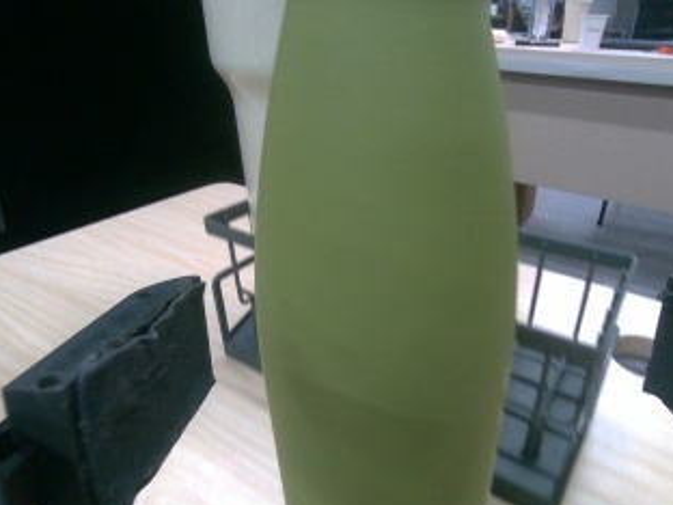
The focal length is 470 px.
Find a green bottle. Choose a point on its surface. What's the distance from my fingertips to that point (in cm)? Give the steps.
Where the fingertips would meet: pixel (420, 286), depth ≈ 11.2 cm
Green bottle: pixel (389, 240), depth ≈ 9.0 cm
Forward = object depth − fingertip depth = 9.0 − 11.2 = -2.2 cm
Right of the fingertips ≈ -0.8 cm
Down from the fingertips ≈ -1.0 cm
Straight-line distance = √(forward² + right² + down²) = √((-2.2)² + (-0.8)² + (-1.0)²) = 2.5 cm
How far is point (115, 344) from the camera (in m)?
0.064
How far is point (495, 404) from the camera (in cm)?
11.6
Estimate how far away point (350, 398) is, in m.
0.104
